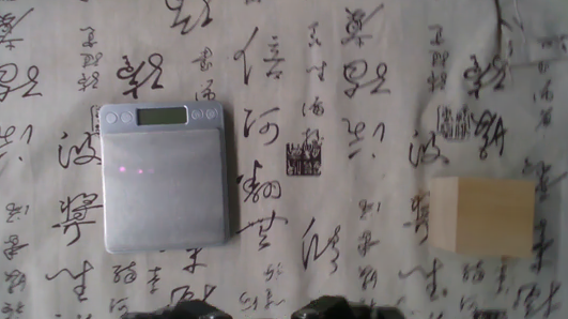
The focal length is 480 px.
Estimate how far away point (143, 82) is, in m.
0.42
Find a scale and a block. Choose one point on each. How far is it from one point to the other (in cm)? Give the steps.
Scale: at (163, 179), depth ≈ 40.4 cm
Block: at (481, 216), depth ≈ 36.9 cm
Difference across the image ≈ 25.2 cm
Depth difference = 40.4 − 36.9 = 3.5 cm
Straight-line distance = √(difference across the image² + depth difference²) = √(25.2² + 3.5²) = 25.4 cm
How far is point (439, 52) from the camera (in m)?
0.43
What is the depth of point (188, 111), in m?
0.41
